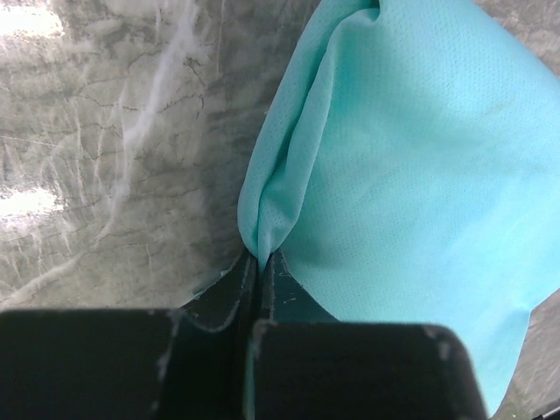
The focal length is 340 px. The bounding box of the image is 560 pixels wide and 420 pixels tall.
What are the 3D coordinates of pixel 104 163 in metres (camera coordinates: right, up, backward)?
(-0.058, 0.016, -0.114)

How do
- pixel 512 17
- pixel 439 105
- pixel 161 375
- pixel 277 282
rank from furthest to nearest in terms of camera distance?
1. pixel 512 17
2. pixel 439 105
3. pixel 277 282
4. pixel 161 375

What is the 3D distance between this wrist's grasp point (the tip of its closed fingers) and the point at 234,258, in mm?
14

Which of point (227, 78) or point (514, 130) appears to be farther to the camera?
point (514, 130)

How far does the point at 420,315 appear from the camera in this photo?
0.585ft

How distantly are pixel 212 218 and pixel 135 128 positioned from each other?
0.045 m

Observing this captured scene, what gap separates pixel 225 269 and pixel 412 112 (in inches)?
3.90

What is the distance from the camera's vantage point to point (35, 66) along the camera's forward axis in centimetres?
9.6

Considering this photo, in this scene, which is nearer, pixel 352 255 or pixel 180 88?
pixel 180 88

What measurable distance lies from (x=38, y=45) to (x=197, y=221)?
0.243 ft

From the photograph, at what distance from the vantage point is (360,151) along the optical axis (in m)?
0.133

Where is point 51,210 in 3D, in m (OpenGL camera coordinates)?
(-0.077, 0.001, -0.114)

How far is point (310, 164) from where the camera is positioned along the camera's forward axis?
0.122 metres

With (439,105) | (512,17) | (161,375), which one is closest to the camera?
(161,375)

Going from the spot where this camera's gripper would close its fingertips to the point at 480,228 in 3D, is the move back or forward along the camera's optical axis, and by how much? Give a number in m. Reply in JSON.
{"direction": "forward", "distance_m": 0.019}

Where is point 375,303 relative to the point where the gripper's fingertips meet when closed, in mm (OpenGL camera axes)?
(53, -26, -16)

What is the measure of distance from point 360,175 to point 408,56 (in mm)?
45

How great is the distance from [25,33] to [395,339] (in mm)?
117

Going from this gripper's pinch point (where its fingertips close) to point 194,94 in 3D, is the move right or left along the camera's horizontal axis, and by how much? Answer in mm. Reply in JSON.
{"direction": "left", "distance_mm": 23}

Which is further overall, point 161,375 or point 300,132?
point 300,132

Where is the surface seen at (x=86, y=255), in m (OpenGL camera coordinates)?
(-0.071, -0.016, -0.125)

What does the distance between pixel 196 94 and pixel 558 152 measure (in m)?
0.159

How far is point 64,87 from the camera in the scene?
0.101m

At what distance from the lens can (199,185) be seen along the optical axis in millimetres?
130

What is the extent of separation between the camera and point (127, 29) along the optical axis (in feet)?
0.330

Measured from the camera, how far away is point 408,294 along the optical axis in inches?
6.68

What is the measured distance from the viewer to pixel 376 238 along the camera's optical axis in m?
0.151
